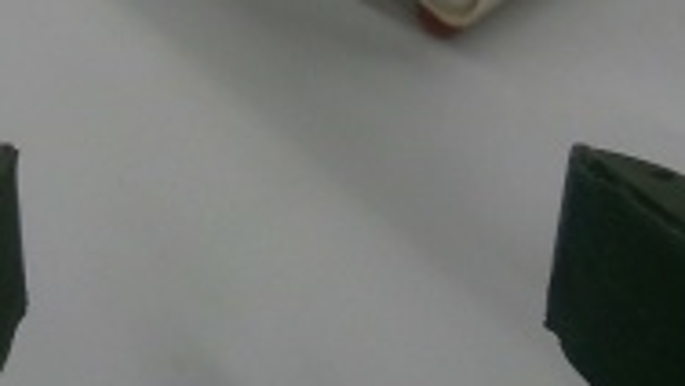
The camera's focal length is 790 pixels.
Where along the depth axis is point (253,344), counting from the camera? 173 mm
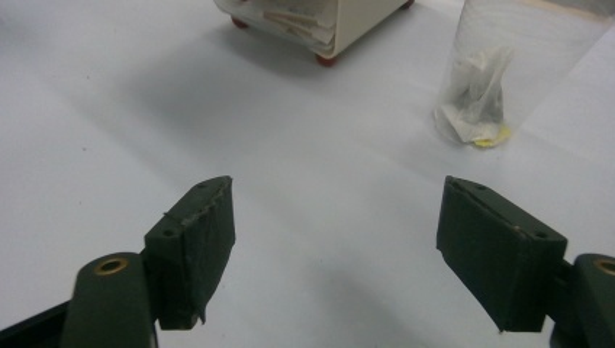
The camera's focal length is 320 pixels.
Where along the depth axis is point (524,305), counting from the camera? 68 mm
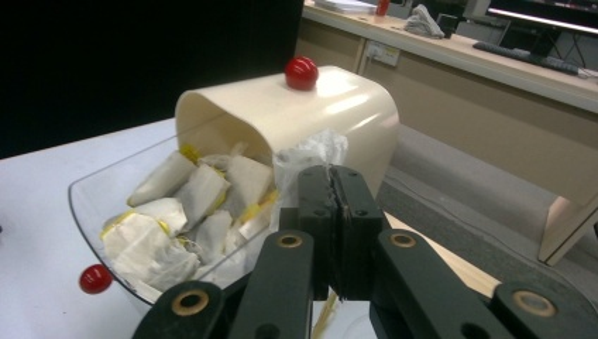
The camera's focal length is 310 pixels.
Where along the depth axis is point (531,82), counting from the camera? 1183 mm
